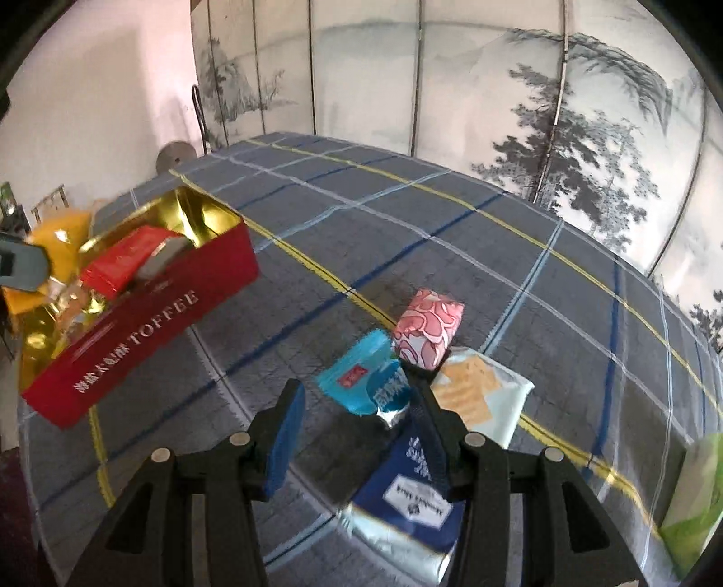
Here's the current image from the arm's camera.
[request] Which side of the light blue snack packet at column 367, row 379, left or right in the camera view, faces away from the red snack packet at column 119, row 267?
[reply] Right.
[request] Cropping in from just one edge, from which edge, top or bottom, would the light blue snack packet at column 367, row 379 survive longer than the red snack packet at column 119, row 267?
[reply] Top.
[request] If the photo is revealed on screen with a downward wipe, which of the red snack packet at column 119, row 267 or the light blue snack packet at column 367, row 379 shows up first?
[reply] The red snack packet.
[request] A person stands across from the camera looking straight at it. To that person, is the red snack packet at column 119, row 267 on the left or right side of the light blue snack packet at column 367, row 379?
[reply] Right.
